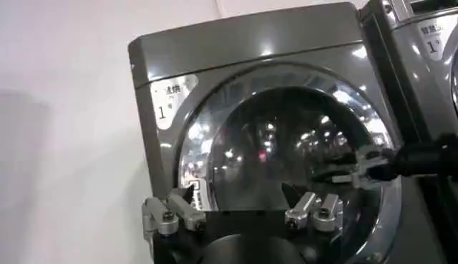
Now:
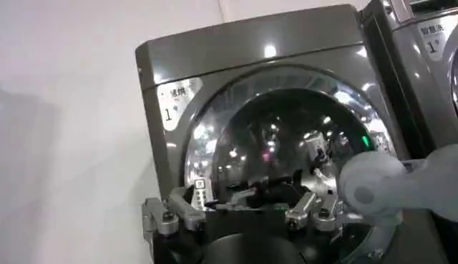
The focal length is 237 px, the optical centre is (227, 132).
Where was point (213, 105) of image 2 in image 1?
[209, 104]
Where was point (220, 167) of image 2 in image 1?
[215, 168]
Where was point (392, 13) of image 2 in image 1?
[392, 12]
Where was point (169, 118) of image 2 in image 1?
[163, 117]
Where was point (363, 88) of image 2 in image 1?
[363, 87]
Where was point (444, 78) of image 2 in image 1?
[444, 78]
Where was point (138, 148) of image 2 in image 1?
[131, 148]
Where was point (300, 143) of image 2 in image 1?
[298, 144]
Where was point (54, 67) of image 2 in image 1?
[45, 64]
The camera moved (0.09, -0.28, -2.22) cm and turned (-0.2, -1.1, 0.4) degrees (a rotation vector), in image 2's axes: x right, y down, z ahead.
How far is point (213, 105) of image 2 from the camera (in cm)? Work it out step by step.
Match in image 1: (209, 104)
Lens distortion: small
With the camera's turn undone = (209, 104) rotated by (0.2, 1.1, -0.4) degrees = (213, 103)
Parallax in y = 103 − 105 = -2 px, too small to triangulate
Estimated depth ≈ 58.6 cm
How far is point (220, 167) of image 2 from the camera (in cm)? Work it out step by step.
Match in image 1: (215, 168)
Lens distortion: small
With the camera's turn undone = (215, 168) rotated by (0.2, 1.1, -0.4) degrees = (220, 167)
Parallax in x = 220 − 220 = 0 px, too small to triangulate
Estimated depth ≈ 58.2 cm
